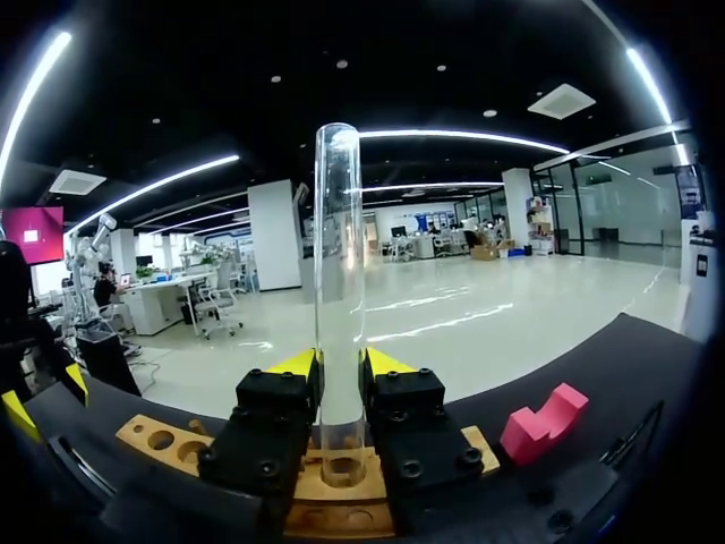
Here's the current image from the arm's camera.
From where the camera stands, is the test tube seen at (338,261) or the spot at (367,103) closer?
test tube seen at (338,261)

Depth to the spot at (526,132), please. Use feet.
9.8

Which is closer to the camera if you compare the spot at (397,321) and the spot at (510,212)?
spot at (397,321)

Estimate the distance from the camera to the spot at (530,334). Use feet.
5.5

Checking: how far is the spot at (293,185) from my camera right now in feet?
16.4

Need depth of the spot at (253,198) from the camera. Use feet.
15.7

